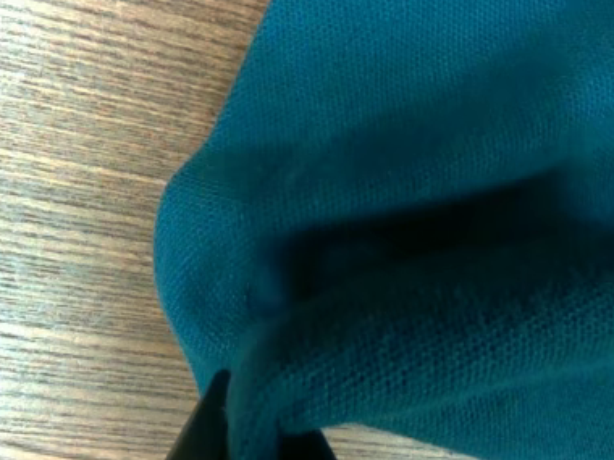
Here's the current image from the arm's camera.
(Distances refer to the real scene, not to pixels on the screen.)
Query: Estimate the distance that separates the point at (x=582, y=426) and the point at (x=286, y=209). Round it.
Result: Roughly 0.08 metres.
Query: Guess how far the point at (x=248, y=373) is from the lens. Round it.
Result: Roughly 0.08 metres.
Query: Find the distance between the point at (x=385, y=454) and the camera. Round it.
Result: Roughly 0.13 metres.
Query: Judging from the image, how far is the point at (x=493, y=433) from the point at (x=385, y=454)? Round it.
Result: Roughly 0.03 metres.
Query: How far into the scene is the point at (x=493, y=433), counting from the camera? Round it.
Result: Roughly 0.12 metres.
